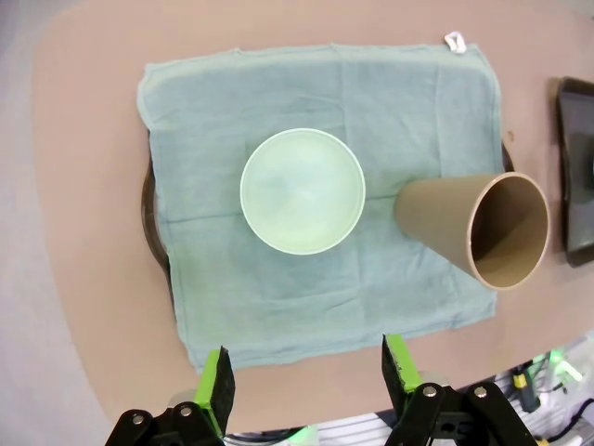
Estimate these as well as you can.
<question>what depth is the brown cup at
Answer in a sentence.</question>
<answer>I'd say 22.7 cm.</answer>
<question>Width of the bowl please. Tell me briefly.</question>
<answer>Around 12.7 cm across.</answer>
